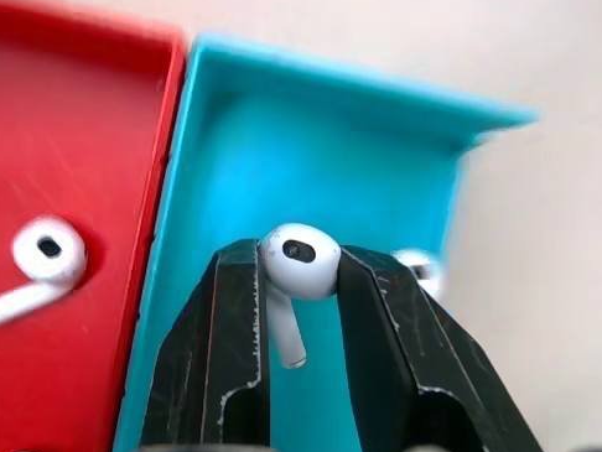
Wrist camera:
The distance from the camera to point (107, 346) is 12 cm.
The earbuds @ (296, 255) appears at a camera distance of 9 cm.
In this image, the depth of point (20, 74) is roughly 11 cm.
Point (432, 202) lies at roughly 12 cm from the camera.
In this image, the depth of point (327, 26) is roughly 12 cm.
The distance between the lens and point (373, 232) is 12 cm.
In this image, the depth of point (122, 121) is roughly 12 cm.
